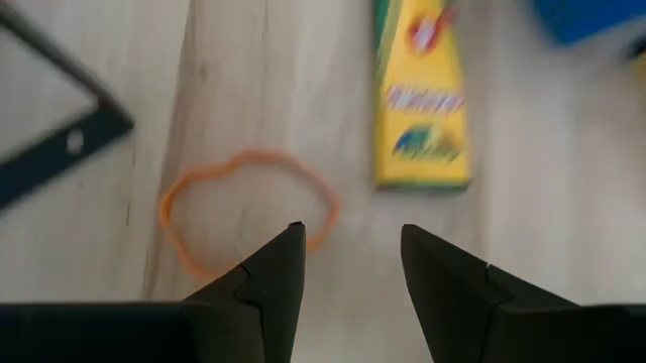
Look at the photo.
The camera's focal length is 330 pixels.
The surface at (70, 291) from the crayon box at (422, 101), distance? Use a full sentence.
The surface at (70, 291) and the crayon box at (422, 101) sit about 0.15 metres from each other.
is the surface at (437, 28) closer than 0.24 metres to the camera
Reply YES or NO.
YES
camera to the surface at (545, 25) distance pls
Use a full sentence.
The camera is separated from the surface at (545, 25) by 0.16 metres.
Has the crayon box at (422, 101) got more than 0.06 metres of space between it and the camera? Reply YES or NO.
YES
0.057 metres: is the surface at (95, 219) farther than that from the camera? Reply YES or NO.
YES
What's the front-to-back distance from the surface at (70, 291) to the surface at (496, 50), relative to the camera? Use a full sentence.
The surface at (496, 50) is farther from the camera than the surface at (70, 291) by 0.04 metres.
